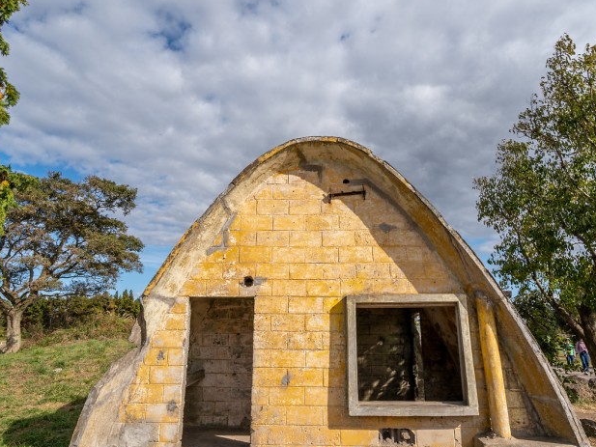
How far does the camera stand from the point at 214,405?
8232 mm

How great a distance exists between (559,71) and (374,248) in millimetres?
5671

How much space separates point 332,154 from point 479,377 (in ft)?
12.9

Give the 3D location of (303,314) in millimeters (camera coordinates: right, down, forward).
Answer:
(86, 1334, 5783)

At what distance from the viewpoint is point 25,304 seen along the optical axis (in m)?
21.3

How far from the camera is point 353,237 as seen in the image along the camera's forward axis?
6087mm

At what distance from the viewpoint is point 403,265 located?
5.92m

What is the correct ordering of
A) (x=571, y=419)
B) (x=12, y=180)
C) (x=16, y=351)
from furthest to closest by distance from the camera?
(x=16, y=351) > (x=12, y=180) > (x=571, y=419)

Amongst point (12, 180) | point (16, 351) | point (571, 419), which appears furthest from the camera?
point (16, 351)

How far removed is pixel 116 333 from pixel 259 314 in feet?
62.7

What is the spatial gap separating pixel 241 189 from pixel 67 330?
21707 millimetres

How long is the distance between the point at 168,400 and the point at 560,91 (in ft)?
29.9

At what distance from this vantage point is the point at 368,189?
248 inches

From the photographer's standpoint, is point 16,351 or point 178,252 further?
point 16,351

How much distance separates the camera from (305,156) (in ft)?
21.3

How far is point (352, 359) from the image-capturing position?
5489 millimetres

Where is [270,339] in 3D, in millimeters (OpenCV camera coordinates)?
(-390, 1687, 5730)

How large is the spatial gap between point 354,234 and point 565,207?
4213mm

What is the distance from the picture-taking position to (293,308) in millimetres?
5813

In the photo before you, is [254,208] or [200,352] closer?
[254,208]

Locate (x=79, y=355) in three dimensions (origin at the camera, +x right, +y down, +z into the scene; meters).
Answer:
(-8.01, 4.88, 14.57)

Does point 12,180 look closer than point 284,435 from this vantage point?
No

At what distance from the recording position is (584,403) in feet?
35.3
